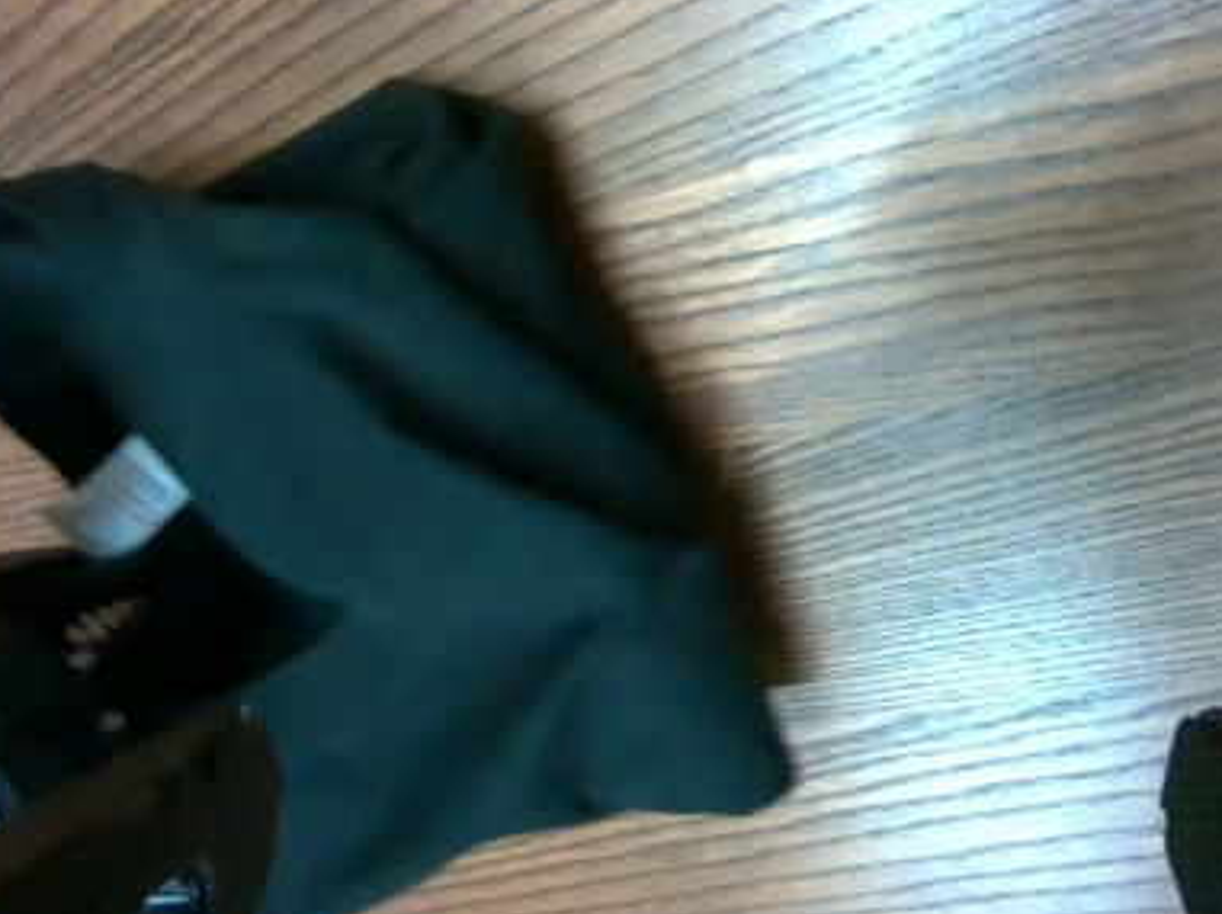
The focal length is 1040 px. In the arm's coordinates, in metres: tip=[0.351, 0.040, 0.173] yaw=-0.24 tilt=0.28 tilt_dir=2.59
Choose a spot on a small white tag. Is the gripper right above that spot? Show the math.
Small white tag: pixel (120, 508)
Going straight down, the gripper lands at: (917, 284)
Offset right in the picture ≈ -0.201 m
Offset up in the picture ≈ -0.063 m
Picture right, in the arm's axes = (cos(yaw), sin(yaw)) = (cos(-0.24), sin(-0.24)) = (0.971, -0.238)
Picture up, in the arm's axes = (-sin(yaw), cos(yaw)) = (0.238, 0.971)
Move = offset right × picture right + offset up × picture up = -0.201 × (0.971, -0.238) + (-0.063) × (0.238, 0.971) = (-0.210, -0.013) m
Target = tip + move = (0.351, 0.040) + (-0.210, -0.013) = (0.141, 0.027) m
Length of the move = √((-0.210)² + (-0.013)²) = 0.210 m
Lined up (within 0.02 m)? 0.210 ≥ 0.02, so no
